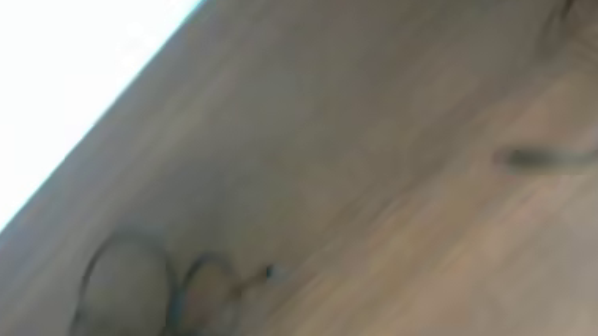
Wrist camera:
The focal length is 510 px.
the spot at pixel (x=426, y=84) minus the spot at pixel (x=545, y=166) depth - 8.7 cm.
less depth (the spot at pixel (x=114, y=106) vs the spot at pixel (x=403, y=309)) - The spot at pixel (x=403, y=309).
the spot at pixel (x=485, y=125) depth from viewpoint - 45.5 cm.
the spot at pixel (x=428, y=278) range from camera - 43.4 cm.
the spot at pixel (x=541, y=109) depth - 43.3 cm.
point-to-point distance the spot at pixel (x=428, y=278)–the spot at pixel (x=114, y=106) - 50.7 cm.
